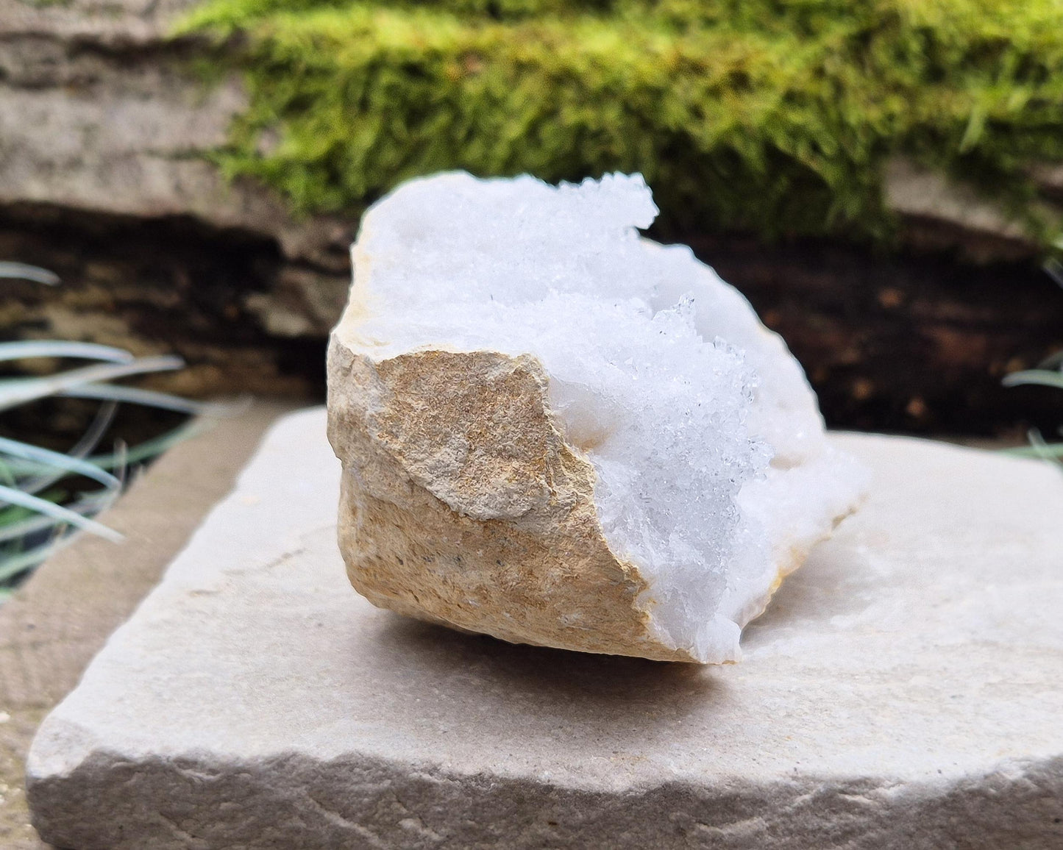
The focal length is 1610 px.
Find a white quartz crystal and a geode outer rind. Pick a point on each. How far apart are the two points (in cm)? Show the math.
White quartz crystal: pixel (610, 403), depth ~ 20.8 cm
Geode outer rind: pixel (475, 501), depth ~ 20.7 cm
Gap across the image ~ 2.1 cm
Depth gap = 20.8 - 20.7 = 0.1 cm
Total distance = sqrt(gap across the image**2 + depth gap**2) = sqrt(2.1**2 + 0.1**2) = 2.1 cm
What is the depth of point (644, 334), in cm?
21.6
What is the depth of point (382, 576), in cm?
22.6
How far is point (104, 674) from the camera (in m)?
0.229
